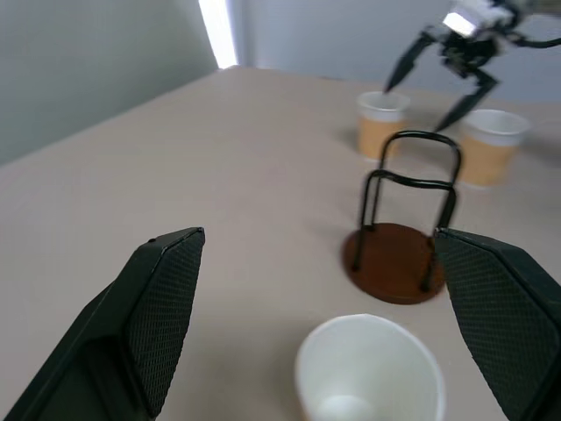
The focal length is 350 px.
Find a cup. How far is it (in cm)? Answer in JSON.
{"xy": [380, 110], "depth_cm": 43.7}
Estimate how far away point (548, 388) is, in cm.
6.0
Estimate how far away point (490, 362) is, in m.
0.076
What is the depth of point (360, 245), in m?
0.309
